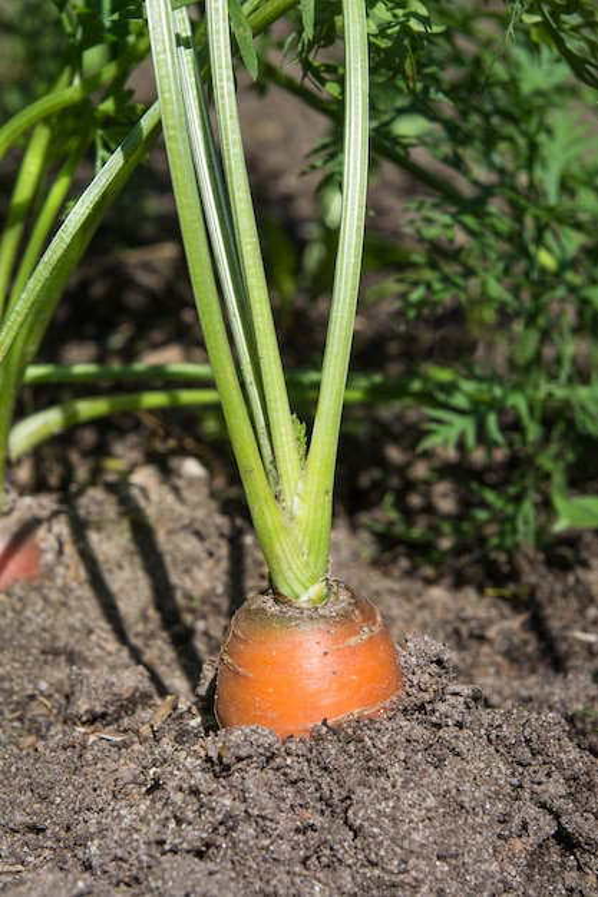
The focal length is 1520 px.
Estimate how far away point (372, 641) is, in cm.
33.6
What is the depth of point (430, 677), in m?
0.34
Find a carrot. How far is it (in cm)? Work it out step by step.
Location: (306, 664)
Edge pixels: (217, 677), (397, 652)
Apparent size = √((397 − 217)² + (677 − 652)²) = 182 px
Actual size ≈ 4.0 cm
Distance = focal length × actual size / apparent size = 1520 × 4.0 / 182 = 33.4 cm
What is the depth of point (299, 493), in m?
0.34
